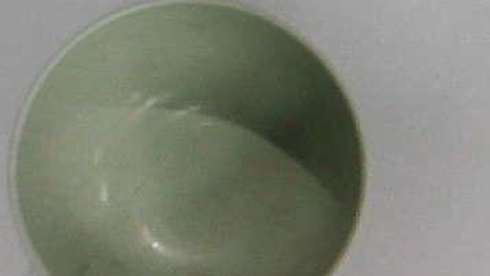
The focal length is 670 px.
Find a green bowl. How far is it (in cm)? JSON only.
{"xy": [187, 153], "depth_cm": 30.4}
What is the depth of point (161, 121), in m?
0.304
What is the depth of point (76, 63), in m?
0.259
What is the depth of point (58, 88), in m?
0.259
